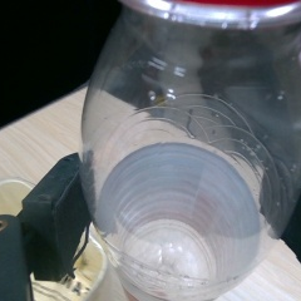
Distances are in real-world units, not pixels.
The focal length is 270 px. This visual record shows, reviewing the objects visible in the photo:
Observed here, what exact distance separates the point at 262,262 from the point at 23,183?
1.063 feet

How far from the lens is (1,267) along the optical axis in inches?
2.04

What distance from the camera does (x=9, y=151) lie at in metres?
0.52

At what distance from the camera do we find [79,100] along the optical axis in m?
0.65

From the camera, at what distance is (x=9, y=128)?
1.882 feet

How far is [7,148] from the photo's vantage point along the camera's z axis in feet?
1.74

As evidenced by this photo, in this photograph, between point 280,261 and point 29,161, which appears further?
point 29,161

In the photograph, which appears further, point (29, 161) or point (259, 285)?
point (29, 161)

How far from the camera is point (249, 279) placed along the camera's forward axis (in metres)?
0.36

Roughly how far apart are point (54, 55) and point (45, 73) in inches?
2.96

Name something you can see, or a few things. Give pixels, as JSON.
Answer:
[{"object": "bottle", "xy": [190, 188]}]

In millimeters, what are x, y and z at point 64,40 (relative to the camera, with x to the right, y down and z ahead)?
(-332, -425, 1054)

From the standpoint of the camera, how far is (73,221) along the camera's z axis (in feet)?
0.26

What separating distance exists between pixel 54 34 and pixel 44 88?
0.678 feet

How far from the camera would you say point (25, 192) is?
0.953 ft

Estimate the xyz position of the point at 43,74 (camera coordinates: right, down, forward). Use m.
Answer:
(-0.409, -0.290, 1.043)

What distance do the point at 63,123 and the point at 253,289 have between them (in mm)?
465
